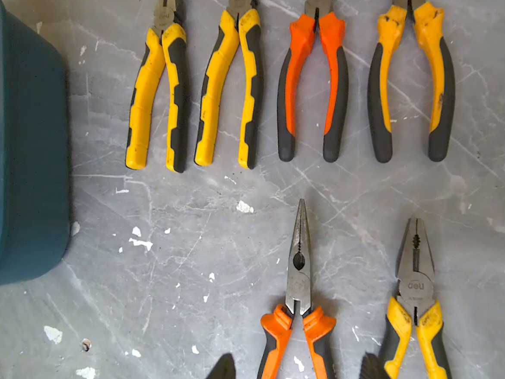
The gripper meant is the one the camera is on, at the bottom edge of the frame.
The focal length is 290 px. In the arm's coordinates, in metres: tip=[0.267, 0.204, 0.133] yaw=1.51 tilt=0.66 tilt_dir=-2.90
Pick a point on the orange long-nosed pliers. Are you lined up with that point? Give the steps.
Orange long-nosed pliers: at (300, 285)
Where the gripper would land if lowered straight down: (330, 306)
Offset right in the image ≈ -0.019 m
Offset up in the image ≈ 0.015 m
Image right, in the arm's axes = (cos(yaw), sin(yaw)) = (cos(1.51), sin(1.51)) = (0.061, 0.998)
Image up, in the arm's axes = (-sin(yaw), cos(yaw)) = (-0.998, 0.061)
Move = offset right × image right + offset up × image up = -0.019 × (0.061, 0.998) + 0.015 × (-0.998, 0.061) = (-0.016, -0.018) m
Target = tip + move = (0.267, 0.204) + (-0.016, -0.018) = (0.251, 0.186) m
Distance to move = √((-0.016)² + (-0.018)²) = 0.024 m
Lined up (within 0.02 m)? 0.024 ≥ 0.02, so no
